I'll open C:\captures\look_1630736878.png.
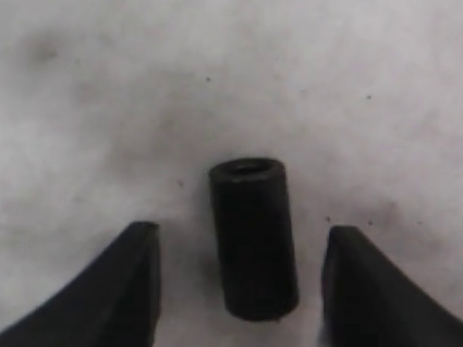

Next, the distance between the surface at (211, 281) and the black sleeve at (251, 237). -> 2.3 centimeters
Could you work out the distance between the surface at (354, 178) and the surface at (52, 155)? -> 7.3 centimeters
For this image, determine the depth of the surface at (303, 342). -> 14.3 centimeters
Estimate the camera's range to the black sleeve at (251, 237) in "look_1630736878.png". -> 11.5 centimeters
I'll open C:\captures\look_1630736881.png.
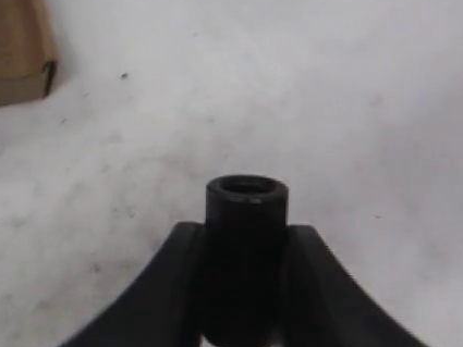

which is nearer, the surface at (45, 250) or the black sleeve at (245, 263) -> the black sleeve at (245, 263)
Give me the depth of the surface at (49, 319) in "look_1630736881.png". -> 30.3 centimeters
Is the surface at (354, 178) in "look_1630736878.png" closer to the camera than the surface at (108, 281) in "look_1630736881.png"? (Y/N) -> Y
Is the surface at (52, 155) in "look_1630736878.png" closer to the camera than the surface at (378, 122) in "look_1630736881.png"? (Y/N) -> Y
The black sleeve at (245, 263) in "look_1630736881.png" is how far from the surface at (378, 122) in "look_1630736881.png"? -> 32.8 centimeters
